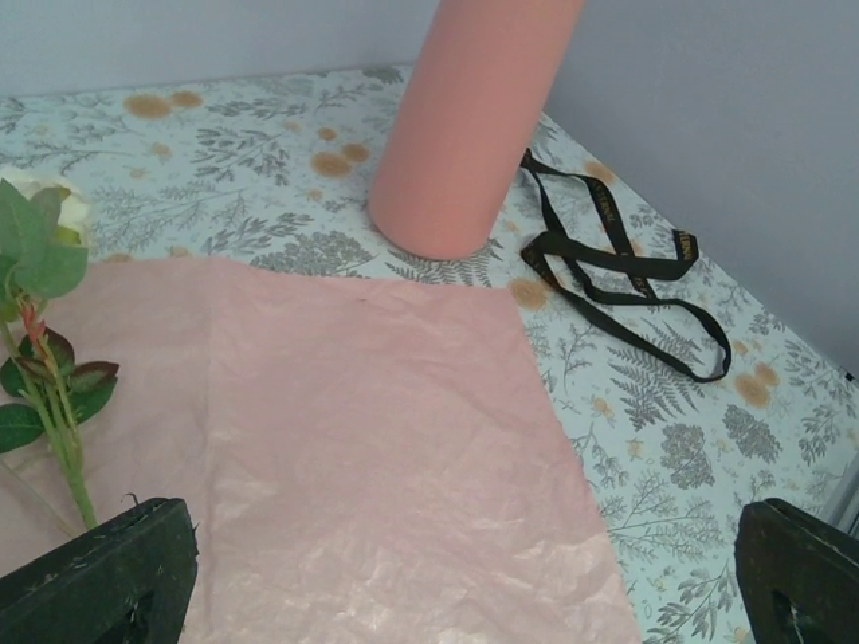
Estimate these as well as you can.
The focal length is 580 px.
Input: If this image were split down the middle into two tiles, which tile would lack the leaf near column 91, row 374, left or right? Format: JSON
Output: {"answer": "right"}
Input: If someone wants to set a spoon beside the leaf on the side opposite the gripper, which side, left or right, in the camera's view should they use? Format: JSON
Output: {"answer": "left"}
